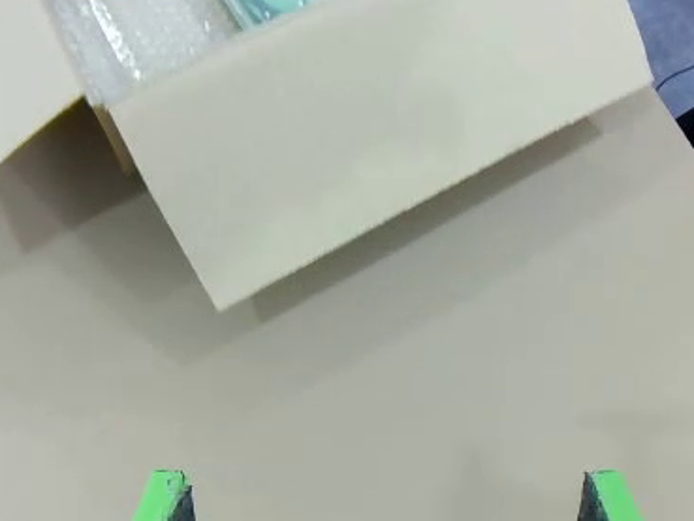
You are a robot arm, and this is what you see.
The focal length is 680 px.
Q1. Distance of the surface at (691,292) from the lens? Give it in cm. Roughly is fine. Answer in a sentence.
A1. The depth is 46 centimetres.

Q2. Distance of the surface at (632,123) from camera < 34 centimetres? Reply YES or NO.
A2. NO

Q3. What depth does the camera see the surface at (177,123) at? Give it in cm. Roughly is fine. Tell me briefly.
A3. Close to 33 centimetres.

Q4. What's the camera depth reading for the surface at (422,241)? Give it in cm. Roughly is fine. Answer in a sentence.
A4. It's roughly 44 centimetres from the lens.

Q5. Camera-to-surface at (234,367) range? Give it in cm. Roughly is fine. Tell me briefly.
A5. About 41 centimetres from the camera.

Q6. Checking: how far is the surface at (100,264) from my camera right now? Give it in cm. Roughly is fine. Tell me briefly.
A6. Approximately 42 centimetres.

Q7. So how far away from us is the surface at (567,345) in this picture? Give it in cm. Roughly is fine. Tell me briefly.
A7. Estimated at 44 centimetres.

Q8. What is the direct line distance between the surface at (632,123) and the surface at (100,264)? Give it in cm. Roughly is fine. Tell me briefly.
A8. ~40 centimetres

